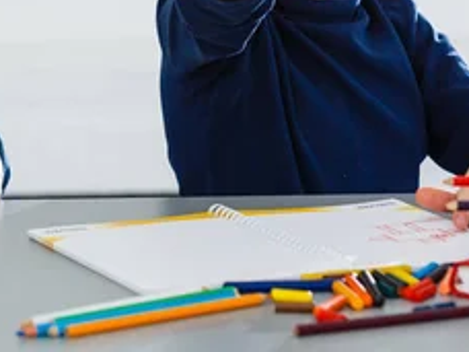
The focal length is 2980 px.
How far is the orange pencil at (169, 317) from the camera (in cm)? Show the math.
Edges: (50, 335), (266, 298)
Real span across the view: about 17.4 cm
Apparent span = sqrt((266 - 50)^2 + (335 - 298)^2) = 219 px
Distance from the camera = focal length * real span / apparent span = 2980 * 17.4 / 219 = 236.8 cm
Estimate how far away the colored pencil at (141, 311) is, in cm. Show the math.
Edges: (23, 337), (262, 294)
Real span across the view: about 19.3 cm
Apparent span = sqrt((262 - 23)^2 + (337 - 294)^2) = 243 px
Distance from the camera = focal length * real span / apparent span = 2980 * 19.3 / 243 = 236.7 cm
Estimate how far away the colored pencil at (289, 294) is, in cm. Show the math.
Edges: (269, 294), (313, 297)
Real span across the view: about 3.6 cm
Apparent span = sqrt((313 - 269)^2 + (297 - 294)^2) = 44 px
Distance from the camera = focal length * real span / apparent span = 2980 * 3.6 / 44 = 243.8 cm
